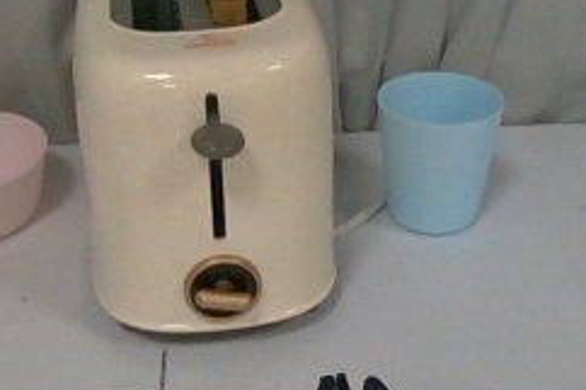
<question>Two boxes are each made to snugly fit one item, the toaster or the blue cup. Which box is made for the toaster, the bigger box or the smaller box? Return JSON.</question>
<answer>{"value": "the bigger box"}</answer>
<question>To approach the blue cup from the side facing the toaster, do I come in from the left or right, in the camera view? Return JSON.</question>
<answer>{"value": "left"}</answer>
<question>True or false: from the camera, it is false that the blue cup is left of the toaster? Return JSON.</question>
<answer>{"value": "true"}</answer>
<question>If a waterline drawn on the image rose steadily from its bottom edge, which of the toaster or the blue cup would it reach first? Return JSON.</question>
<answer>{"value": "the blue cup"}</answer>
